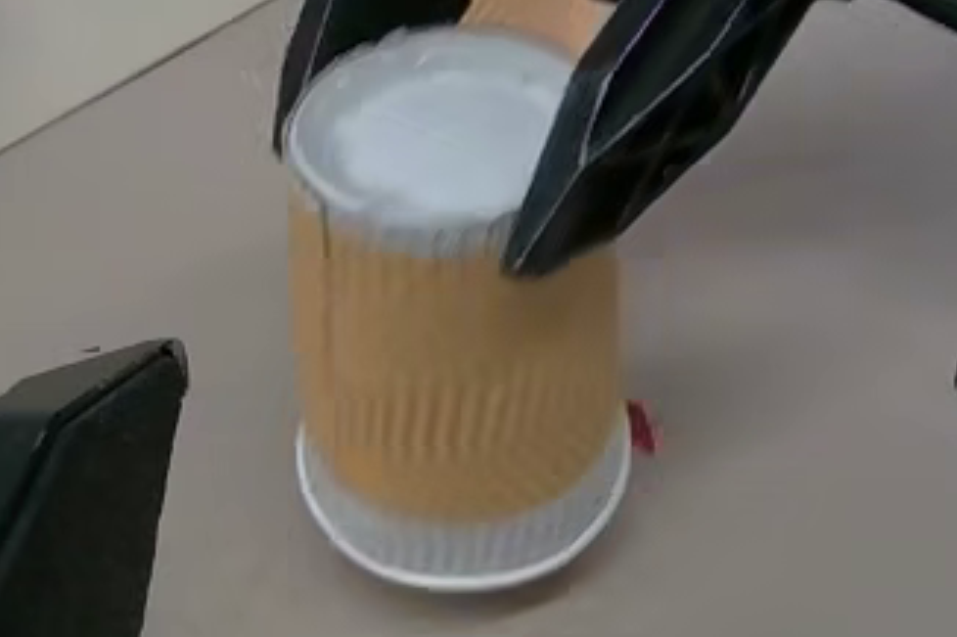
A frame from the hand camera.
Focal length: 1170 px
The true length of the cup at (465, 450), not its pixel size, is 4.1 in.
The real width of the cup at (465, 450) is roughly 2.2 in.
Seen from the camera, the cup at (465, 450) lies at a depth of 8.1 in.
